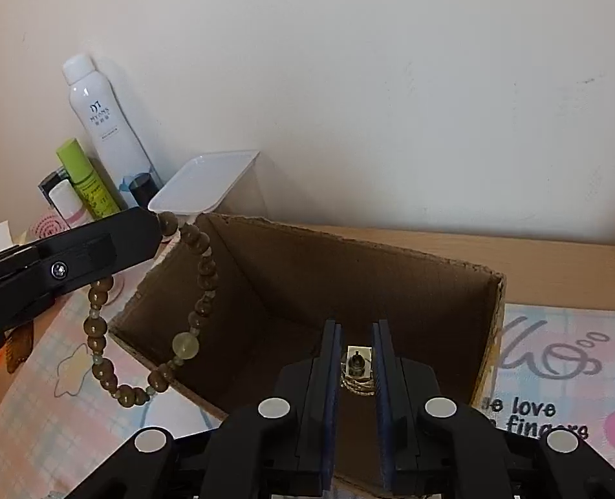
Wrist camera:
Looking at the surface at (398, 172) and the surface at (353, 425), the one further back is the surface at (398, 172).
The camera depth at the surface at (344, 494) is 0.203 m.
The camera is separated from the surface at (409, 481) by 0.067 m.
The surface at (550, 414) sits 0.193 m from the camera.
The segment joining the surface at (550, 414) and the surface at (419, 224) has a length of 0.215 m.
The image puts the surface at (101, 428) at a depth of 0.286 m.
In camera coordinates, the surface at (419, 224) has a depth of 0.363 m.
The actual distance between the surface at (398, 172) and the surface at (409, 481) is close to 0.295 m.
